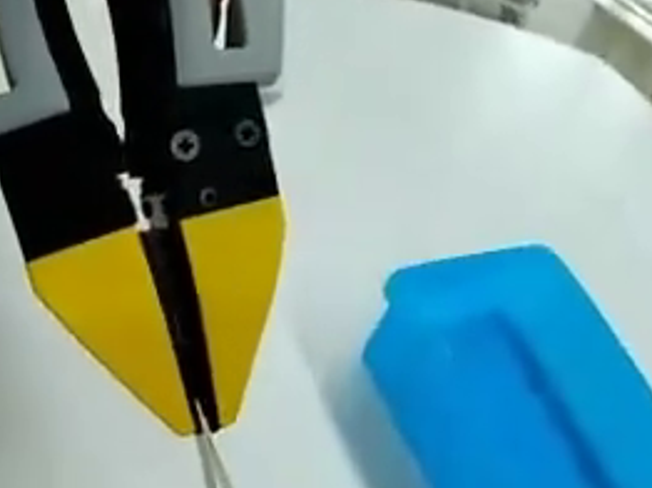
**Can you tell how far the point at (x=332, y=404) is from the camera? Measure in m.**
Approximately 0.225 meters

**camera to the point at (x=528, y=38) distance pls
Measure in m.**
Approximately 0.860 meters

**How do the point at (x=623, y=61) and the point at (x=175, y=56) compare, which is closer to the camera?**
The point at (x=175, y=56)

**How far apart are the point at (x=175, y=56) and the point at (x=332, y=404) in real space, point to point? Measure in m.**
Approximately 0.178 meters

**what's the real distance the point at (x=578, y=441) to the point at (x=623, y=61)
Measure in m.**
Approximately 3.179 meters

